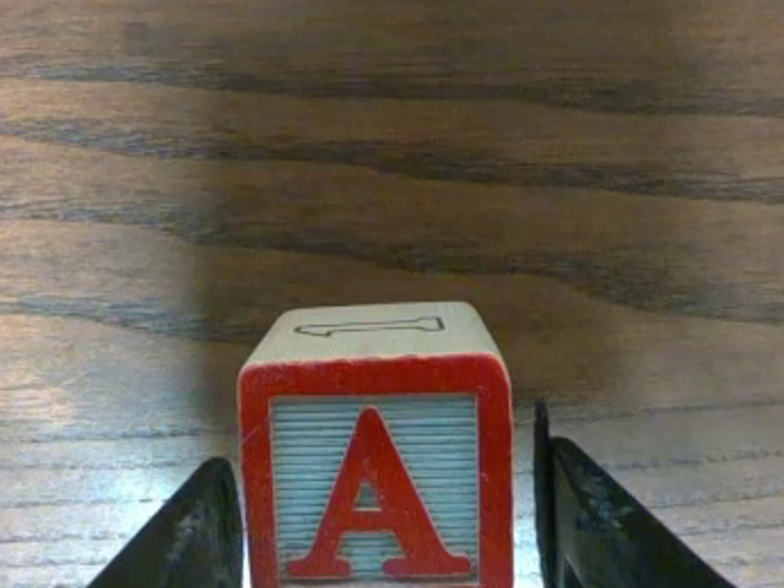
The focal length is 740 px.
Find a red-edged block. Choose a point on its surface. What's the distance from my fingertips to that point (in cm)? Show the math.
Where the fingertips would meet: at (368, 519), depth ≈ 9.5 cm
Red-edged block: at (373, 380), depth ≈ 7.9 cm
Ahead = object depth − fingertip depth = 7.9 − 9.5 = -1.6 cm
Right of the fingertips ≈ 0.1 cm
Down from the fingertips ≈ -2.1 cm
Total distance = √(ahead² + right² + down²) = √((-1.6)² + 0.1² + (-2.1)²) = 2.6 cm
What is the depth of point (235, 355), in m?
0.11
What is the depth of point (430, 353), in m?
0.08
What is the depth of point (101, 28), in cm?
10.6
